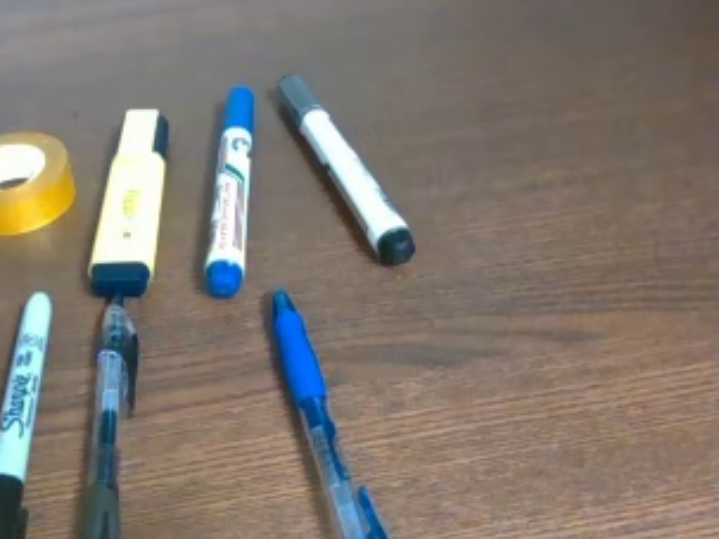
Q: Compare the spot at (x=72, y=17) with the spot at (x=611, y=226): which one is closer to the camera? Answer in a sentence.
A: Of the spot at (x=72, y=17) and the spot at (x=611, y=226), nearest the camera position is the spot at (x=611, y=226).
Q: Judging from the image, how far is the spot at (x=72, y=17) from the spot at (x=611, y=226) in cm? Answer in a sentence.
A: The actual distance between the spot at (x=72, y=17) and the spot at (x=611, y=226) is close to 34.3 cm.
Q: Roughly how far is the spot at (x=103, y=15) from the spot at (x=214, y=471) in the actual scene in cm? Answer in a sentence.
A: The Euclidean distance from the spot at (x=103, y=15) to the spot at (x=214, y=471) measures 34.6 cm.
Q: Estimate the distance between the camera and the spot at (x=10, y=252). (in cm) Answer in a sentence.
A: The spot at (x=10, y=252) lies at roughly 31.7 cm from the camera.
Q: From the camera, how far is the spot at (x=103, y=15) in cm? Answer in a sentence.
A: The distance between the lens and the spot at (x=103, y=15) is 48.0 cm.
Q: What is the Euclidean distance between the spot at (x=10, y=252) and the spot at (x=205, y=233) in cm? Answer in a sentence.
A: The straight-line distance between the spot at (x=10, y=252) and the spot at (x=205, y=233) is 8.6 cm.
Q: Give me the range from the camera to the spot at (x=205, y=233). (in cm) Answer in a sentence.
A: By my estimate, the spot at (x=205, y=233) is 33.5 cm from the camera.
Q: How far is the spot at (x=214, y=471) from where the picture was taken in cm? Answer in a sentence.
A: The spot at (x=214, y=471) appears at a camera distance of 24.9 cm.
